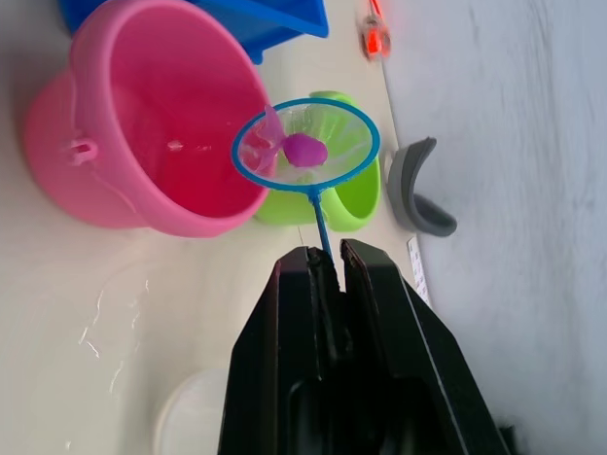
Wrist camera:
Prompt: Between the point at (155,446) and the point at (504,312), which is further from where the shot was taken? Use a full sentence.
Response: Of the point at (504,312) and the point at (155,446), the one farther from the camera is the point at (504,312).

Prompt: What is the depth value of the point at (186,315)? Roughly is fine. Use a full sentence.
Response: The depth of the point at (186,315) is 27 cm.

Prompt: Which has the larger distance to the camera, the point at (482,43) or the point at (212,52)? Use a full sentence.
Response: Between the point at (482,43) and the point at (212,52), the one lying at greater depth is the point at (482,43).

